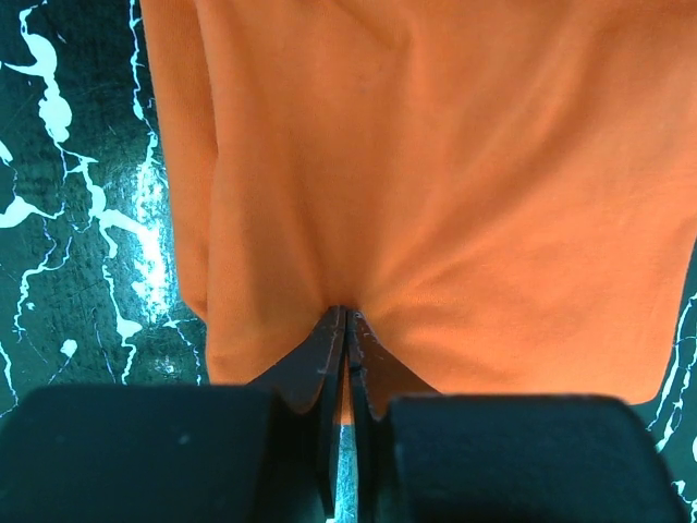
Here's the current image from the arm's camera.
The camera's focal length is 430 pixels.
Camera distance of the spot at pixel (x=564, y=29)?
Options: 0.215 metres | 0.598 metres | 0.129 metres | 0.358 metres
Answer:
0.129 metres
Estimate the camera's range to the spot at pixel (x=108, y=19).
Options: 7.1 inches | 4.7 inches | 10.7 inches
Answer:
4.7 inches
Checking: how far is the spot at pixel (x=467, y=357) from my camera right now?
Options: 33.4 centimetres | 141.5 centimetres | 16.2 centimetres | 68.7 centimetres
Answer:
16.2 centimetres
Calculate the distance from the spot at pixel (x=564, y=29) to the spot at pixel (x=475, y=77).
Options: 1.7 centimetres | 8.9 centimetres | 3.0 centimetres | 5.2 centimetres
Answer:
3.0 centimetres
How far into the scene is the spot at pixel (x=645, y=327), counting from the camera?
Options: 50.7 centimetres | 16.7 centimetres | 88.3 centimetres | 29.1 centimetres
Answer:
16.7 centimetres
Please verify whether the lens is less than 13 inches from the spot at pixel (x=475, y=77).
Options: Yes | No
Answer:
Yes
